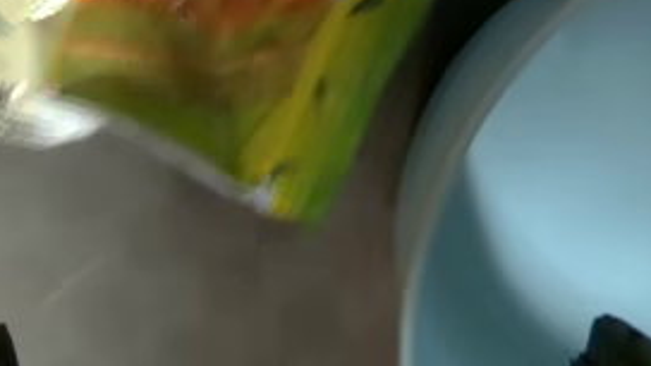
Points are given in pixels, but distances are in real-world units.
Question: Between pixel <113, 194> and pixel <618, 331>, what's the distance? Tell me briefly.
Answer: The distance from pixel <113, 194> to pixel <618, 331> is 91 millimeters.

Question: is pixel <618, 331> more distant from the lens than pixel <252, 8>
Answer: no

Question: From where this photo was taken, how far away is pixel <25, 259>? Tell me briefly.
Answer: The depth at pixel <25, 259> is 146 millimeters.

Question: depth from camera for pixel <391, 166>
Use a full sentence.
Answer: The estimated depth of pixel <391, 166> from the camera is 153 millimeters.

